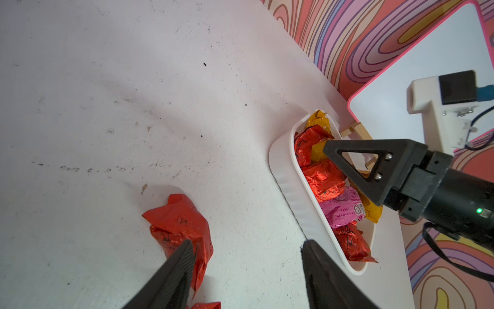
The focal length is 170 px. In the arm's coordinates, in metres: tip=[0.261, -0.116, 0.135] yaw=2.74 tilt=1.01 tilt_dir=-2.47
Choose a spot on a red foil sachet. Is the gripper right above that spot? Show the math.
Red foil sachet: at (325, 177)
Where the gripper would land: (178, 237)
Error right in the picture ≈ 0.195 m
Error up in the picture ≈ 0.077 m
Picture right, in the arm's axes = (cos(yaw), sin(yaw)) = (cos(2.74), sin(2.74)) = (-0.920, 0.391)
Picture up, in the arm's axes = (-sin(yaw), cos(yaw)) = (-0.391, -0.920)
Move = error right × picture right + error up × picture up = 0.195 × (-0.920, 0.391) + 0.077 × (-0.391, -0.920) = (-0.210, 0.005) m
Target = tip + move = (0.261, -0.116) + (-0.210, 0.005) = (0.051, -0.111) m
Length of the move = √((-0.210)² + 0.005²) = 0.210 m
Lined up (within 0.02 m)? 0.210 ≥ 0.02, so no
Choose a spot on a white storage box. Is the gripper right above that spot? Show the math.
White storage box: at (283, 165)
Where the gripper would land: (178, 237)
Error right in the picture ≈ 0.131 m
Error up in the picture ≈ 0.090 m
Picture right, in the arm's axes = (cos(yaw), sin(yaw)) = (cos(2.74), sin(2.74)) = (-0.920, 0.391)
Picture up, in the arm's axes = (-sin(yaw), cos(yaw)) = (-0.391, -0.920)
Move = error right × picture right + error up × picture up = 0.131 × (-0.920, 0.391) + 0.090 × (-0.391, -0.920) = (-0.156, -0.032) m
Target = tip + move = (0.261, -0.116) + (-0.156, -0.032) = (0.105, -0.148) m
Length of the move = √((-0.156)² + (-0.032)²) = 0.159 m
Lined up (within 0.02 m)? 0.159 ≥ 0.02, so no
